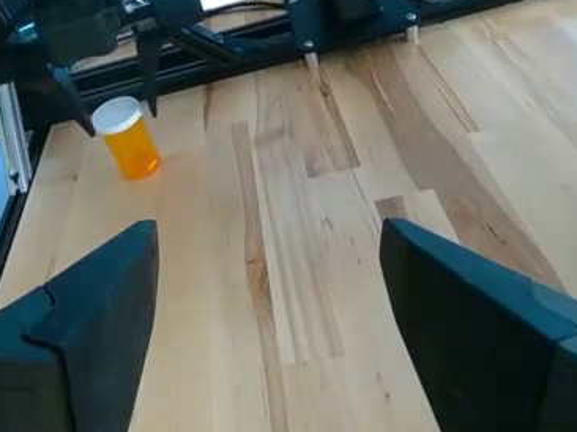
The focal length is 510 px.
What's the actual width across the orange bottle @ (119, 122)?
Approximately 1.4 in
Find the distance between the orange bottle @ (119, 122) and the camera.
Approximately 17.2 in
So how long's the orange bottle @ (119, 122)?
Approximately 2.9 in
